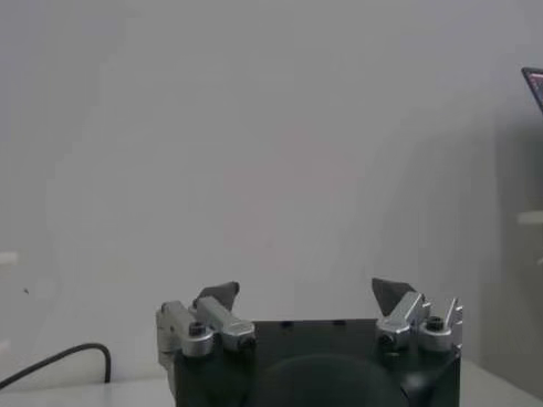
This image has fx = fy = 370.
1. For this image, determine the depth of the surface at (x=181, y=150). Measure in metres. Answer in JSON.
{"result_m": 0.542}
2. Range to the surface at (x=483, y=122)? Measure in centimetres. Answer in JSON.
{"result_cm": 61.5}
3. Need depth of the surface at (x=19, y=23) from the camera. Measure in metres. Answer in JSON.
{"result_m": 0.525}
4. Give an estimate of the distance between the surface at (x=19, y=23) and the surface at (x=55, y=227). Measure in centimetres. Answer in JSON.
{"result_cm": 28.4}
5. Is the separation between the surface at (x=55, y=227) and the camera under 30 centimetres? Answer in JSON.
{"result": false}
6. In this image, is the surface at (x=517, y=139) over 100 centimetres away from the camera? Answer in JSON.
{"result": false}
